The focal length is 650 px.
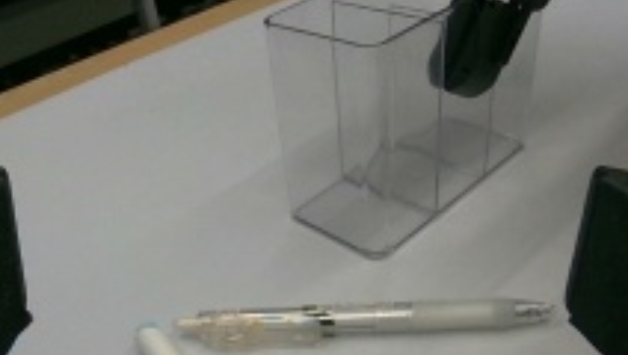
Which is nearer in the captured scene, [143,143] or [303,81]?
[303,81]

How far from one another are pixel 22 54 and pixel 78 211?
1683mm

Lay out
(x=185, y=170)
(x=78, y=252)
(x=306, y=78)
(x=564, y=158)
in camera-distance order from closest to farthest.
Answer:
(x=306, y=78), (x=78, y=252), (x=564, y=158), (x=185, y=170)

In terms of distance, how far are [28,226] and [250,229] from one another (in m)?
0.129

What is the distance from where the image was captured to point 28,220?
1.142ft

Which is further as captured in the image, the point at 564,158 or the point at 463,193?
the point at 564,158

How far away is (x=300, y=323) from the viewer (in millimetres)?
260

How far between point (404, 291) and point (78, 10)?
6.128ft

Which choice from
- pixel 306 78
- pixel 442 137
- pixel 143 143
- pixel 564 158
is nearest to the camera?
pixel 306 78

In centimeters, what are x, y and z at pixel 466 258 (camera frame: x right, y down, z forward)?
(6.7, 3.7, 29.2)

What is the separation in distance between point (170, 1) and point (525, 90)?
260.3cm

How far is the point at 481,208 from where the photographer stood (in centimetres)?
32.2

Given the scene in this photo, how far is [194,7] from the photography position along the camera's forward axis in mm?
2851

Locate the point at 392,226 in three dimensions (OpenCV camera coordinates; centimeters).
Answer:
(3.4, 2.2, 29.2)

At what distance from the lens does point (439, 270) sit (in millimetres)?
287

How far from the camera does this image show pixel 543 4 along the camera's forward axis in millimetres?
273

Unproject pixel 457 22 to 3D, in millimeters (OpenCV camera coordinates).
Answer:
(57, -62, 269)

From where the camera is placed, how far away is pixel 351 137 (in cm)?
27.1

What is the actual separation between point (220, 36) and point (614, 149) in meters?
0.330

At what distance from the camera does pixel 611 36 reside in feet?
1.551

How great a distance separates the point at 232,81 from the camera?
477 mm

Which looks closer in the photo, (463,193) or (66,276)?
(66,276)

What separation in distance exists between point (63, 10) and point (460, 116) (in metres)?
1.825
